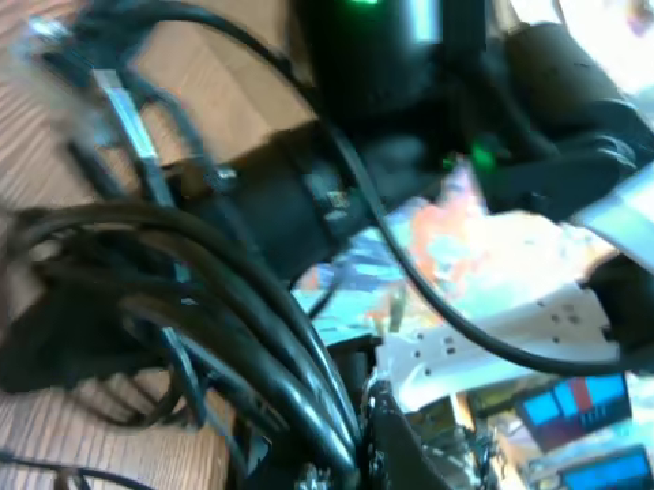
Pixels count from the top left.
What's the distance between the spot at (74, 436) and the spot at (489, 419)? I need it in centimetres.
141.3

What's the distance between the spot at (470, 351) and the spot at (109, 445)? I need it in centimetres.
29.1

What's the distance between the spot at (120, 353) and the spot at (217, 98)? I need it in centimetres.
60.9

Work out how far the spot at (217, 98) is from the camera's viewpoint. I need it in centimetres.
70.8

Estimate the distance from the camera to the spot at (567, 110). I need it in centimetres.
15.9

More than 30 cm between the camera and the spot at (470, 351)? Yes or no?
Yes.

